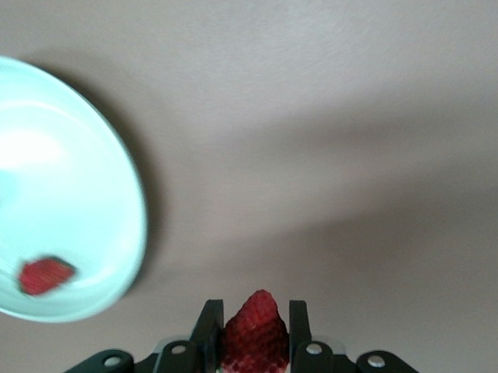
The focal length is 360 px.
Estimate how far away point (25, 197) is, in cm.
27.5
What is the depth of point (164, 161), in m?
0.256
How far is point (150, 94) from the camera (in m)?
0.245
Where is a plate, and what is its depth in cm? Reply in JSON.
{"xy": [59, 177], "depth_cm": 26.7}
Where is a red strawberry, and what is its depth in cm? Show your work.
Pixel: (43, 274)
Endpoints: (40, 258), (50, 289)
Span in the image = √((50 - 40)² + (289 - 258)²) = 33 px
Physical span ≈ 2.6 cm
Depth = focal length × physical span / span in the image = 360 × 2.6 / 33 = 28.4 cm
